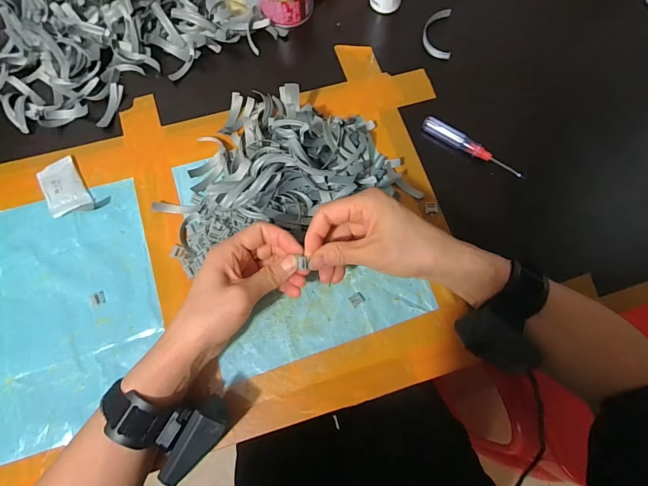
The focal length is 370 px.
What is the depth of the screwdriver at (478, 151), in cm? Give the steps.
Edge pixels: (423, 121), (523, 177)
Real span across the view ≈ 12.8 cm
Apparent span = sqrt((523 - 423)^2 + (177 - 121)^2) = 115 px
Depth = focal length * real span / apparent span = 370 * 12.8 / 115 = 41.2 cm
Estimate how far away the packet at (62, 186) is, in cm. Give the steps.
Edge pixels: (63, 157), (88, 210)
Real span across the view ≈ 6.2 cm
Apparent span = sqrt((88 - 63)^2 + (210 - 157)^2) = 59 px
Depth = focal length * real span / apparent span = 370 * 6.2 / 59 = 38.9 cm
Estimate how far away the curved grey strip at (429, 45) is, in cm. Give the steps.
Edge pixels: (444, 9), (442, 60)
Real span across the view ≈ 6.2 cm
Apparent span = sqrt((444 - 442)^2 + (60 - 9)^2) = 51 px
Depth = focal length * real span / apparent span = 370 * 6.2 / 51 = 45.0 cm
